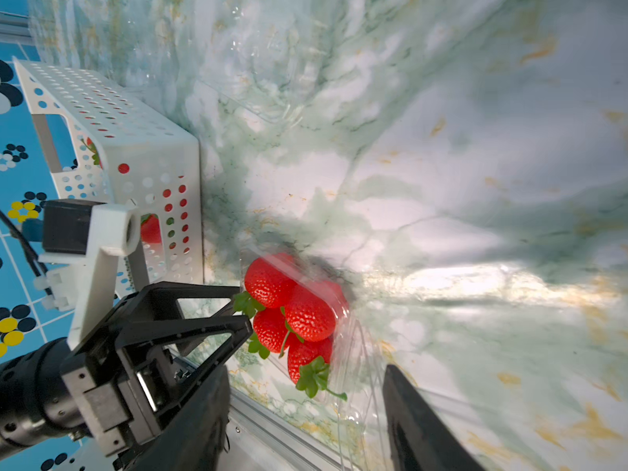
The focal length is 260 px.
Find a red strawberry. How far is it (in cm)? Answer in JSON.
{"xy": [269, 285], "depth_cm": 19.1}
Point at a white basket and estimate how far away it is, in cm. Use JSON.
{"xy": [136, 139], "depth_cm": 20.4}
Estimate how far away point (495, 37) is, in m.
0.099
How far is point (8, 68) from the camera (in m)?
0.562
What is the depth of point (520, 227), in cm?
11.0
